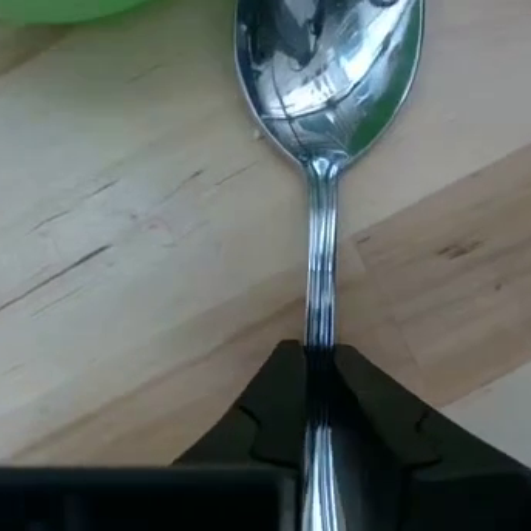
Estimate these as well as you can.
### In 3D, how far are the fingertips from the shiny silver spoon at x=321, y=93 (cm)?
5.8

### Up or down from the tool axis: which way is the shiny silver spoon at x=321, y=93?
up

